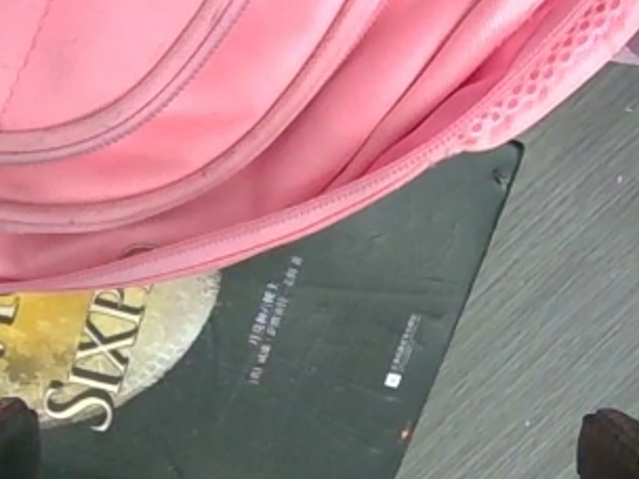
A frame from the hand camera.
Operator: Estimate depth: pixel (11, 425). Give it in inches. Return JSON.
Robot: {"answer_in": 5}
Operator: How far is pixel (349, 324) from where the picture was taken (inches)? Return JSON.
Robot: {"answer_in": 11}
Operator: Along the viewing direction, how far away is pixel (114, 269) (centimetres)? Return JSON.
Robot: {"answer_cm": 22}
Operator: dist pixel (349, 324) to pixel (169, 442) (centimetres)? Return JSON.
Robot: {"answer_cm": 7}
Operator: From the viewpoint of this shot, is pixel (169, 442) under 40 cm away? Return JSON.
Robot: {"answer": true}
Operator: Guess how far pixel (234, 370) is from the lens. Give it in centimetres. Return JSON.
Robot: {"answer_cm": 28}
